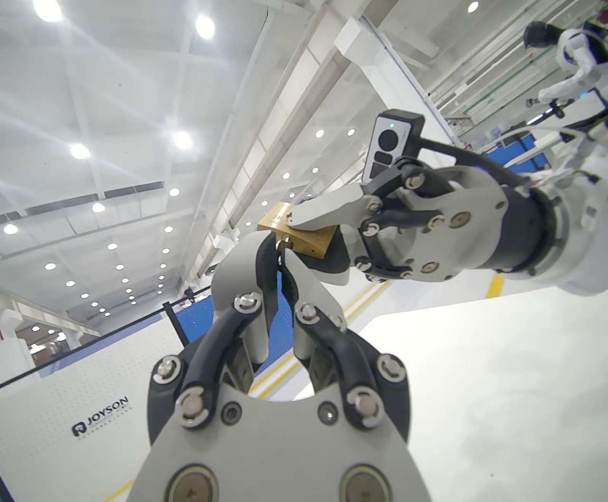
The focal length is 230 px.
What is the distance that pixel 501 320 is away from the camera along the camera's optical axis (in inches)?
17.01

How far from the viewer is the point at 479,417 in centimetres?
28.0

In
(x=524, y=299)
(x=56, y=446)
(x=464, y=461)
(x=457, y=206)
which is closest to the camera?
(x=457, y=206)

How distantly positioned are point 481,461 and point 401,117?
0.37m

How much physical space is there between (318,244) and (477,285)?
2402mm

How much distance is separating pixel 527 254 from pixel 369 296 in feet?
10.41

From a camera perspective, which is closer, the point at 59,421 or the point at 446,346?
the point at 446,346

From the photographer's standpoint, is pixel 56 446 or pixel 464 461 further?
pixel 56 446

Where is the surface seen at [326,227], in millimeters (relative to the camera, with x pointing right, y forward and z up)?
(25, 146, 17)

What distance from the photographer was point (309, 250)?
5.67 inches

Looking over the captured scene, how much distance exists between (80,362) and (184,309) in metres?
0.81

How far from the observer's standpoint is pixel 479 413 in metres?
0.28

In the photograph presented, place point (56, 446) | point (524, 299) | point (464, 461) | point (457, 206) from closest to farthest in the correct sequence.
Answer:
point (457, 206) < point (464, 461) < point (524, 299) < point (56, 446)

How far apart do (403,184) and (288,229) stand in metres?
0.07

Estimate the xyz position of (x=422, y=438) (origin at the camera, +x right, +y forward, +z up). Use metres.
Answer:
(0.188, 0.296, -0.256)

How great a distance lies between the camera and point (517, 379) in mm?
298

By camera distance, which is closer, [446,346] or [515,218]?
[515,218]

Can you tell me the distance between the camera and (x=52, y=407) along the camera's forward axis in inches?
54.53

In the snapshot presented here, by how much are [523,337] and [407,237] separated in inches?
16.67

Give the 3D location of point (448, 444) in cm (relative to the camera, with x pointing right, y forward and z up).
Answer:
(20.7, 27.0, -24.5)

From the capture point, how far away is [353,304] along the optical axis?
315.5cm

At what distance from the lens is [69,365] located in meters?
1.51

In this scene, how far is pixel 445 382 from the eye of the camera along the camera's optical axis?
1.207 feet
